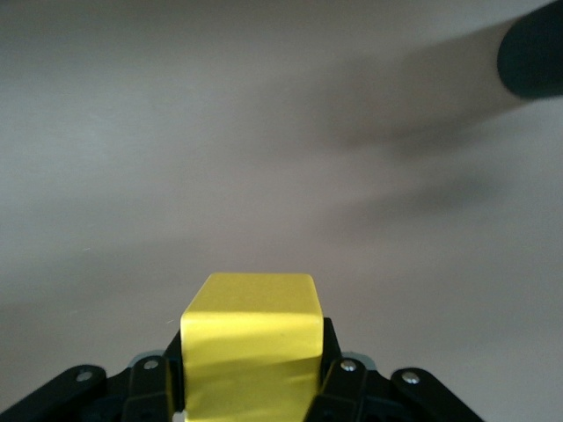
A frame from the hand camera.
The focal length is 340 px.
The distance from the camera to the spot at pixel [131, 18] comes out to 37.1 centimetres.
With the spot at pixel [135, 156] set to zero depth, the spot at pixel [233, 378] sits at -28.3 centimetres.
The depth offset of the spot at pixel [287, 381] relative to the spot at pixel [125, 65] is -25.8 centimetres.
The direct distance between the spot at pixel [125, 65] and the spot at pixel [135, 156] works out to 10.3 centimetres.
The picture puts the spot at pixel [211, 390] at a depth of 12.5 centimetres.
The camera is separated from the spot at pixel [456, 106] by 39.6 centimetres.
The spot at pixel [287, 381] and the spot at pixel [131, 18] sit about 40.7 centimetres from each other.
